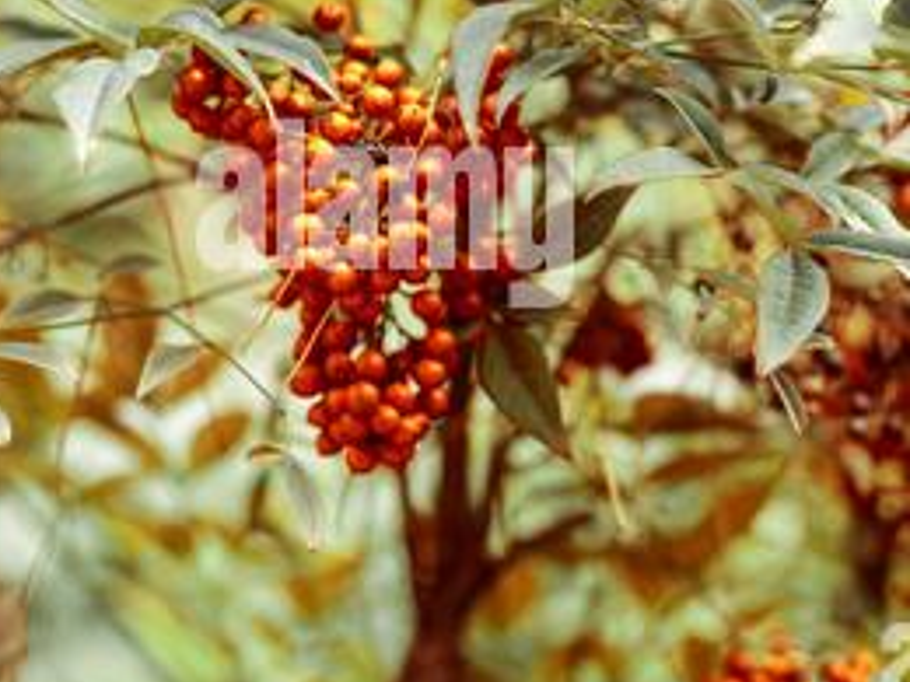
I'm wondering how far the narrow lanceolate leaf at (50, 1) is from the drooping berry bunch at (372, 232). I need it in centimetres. about 11.4 cm
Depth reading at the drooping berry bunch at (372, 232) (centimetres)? about 87.5 cm
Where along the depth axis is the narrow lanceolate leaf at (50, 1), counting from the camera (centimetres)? about 87.6 cm
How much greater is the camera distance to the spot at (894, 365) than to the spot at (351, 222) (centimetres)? about 18.8 cm
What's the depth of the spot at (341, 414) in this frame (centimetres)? about 89.8 cm
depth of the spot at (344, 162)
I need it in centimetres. about 89.1 cm
